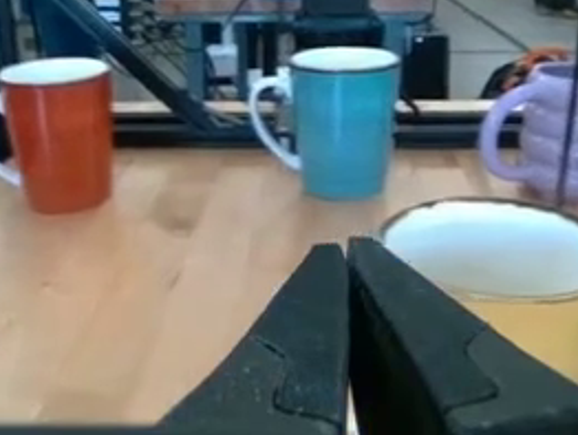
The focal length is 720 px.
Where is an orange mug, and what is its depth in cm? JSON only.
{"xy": [54, 100], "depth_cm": 57.3}
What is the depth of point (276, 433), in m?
0.036
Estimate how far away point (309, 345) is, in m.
0.074
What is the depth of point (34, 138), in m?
0.588
